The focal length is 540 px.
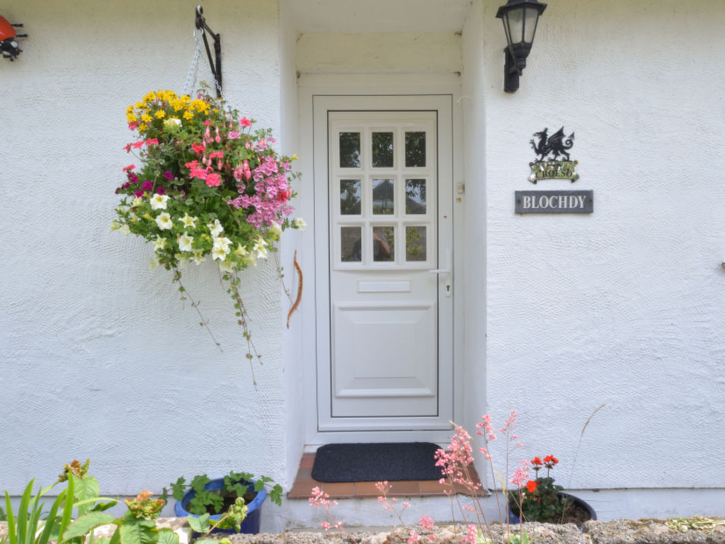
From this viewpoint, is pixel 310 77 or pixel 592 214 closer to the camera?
pixel 592 214

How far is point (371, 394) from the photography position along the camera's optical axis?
3.50 meters

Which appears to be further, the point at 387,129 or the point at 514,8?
the point at 387,129

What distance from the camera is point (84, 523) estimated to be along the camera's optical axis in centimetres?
168

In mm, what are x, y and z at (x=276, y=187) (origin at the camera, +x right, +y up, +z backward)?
(-379, 373, -2355)

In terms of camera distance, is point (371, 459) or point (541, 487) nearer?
point (541, 487)

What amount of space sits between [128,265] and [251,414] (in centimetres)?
101

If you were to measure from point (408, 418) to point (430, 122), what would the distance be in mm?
1916

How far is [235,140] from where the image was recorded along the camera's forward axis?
2338 mm

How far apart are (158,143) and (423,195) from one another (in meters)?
1.70

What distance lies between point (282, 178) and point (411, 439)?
197cm

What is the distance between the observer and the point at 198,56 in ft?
8.92

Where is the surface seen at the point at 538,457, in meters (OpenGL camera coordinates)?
(0.94, -0.99, -2.86)

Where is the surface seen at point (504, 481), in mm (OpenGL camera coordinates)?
(737, -1086, -2776)

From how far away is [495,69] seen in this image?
2.77 metres

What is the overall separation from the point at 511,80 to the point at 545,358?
1452 millimetres

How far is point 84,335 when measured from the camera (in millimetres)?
2830

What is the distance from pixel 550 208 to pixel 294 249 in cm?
145

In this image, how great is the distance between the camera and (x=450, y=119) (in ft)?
11.1

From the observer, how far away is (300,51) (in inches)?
131

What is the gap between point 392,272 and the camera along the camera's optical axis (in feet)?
11.4
